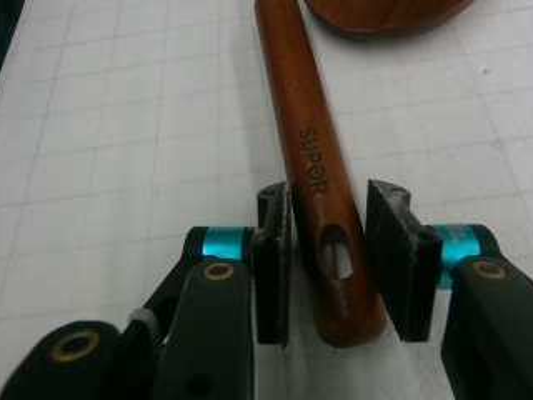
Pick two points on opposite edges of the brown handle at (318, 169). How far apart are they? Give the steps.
True size ≈ 1.5 cm
Opposite edges: (289, 177), (344, 163)
Size in pixels = √((344 - 289)² + (177 - 163)²) = 57 px
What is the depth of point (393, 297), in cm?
7.6
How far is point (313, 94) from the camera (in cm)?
10.2
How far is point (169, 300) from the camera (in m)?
0.07
